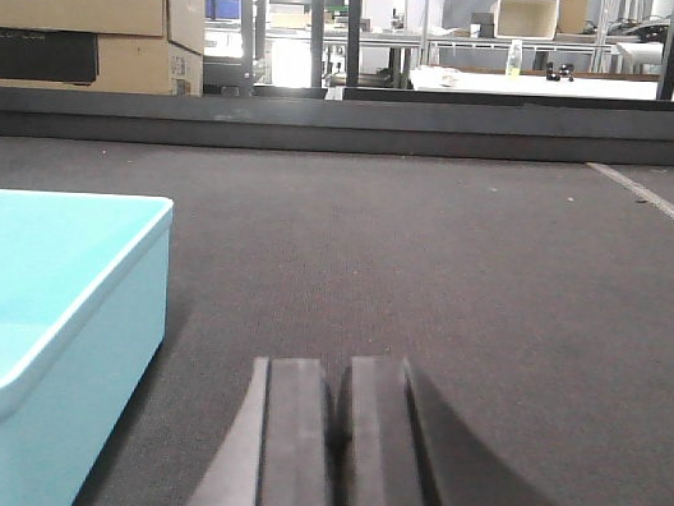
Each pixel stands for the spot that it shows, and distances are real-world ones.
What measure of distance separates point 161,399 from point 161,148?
639 mm

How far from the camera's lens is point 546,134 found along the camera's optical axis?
965 mm

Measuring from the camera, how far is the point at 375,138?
3.184 feet

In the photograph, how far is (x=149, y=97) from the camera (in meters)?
0.949

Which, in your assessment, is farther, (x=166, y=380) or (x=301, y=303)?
(x=301, y=303)

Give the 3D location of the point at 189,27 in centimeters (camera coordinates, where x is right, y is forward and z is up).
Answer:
(-25.1, 106.0, 38.4)

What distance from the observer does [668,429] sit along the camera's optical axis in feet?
1.221

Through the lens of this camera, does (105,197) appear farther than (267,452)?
Yes

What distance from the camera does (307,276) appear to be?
55.2 cm

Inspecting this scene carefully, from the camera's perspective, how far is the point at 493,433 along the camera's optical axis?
1.194 feet

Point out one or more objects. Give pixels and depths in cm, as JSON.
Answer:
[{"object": "belt", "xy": [434, 275], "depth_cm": 56.4}, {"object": "cardboard box", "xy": [46, 13], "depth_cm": 92.9}]

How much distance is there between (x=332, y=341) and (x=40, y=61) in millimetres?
763

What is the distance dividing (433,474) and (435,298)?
0.446 metres

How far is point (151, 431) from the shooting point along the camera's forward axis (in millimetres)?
353

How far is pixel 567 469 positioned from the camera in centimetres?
33.8

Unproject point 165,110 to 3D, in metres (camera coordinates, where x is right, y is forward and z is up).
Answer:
(-0.263, 0.957, 0.218)

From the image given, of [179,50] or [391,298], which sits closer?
[391,298]

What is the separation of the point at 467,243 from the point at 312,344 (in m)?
0.256
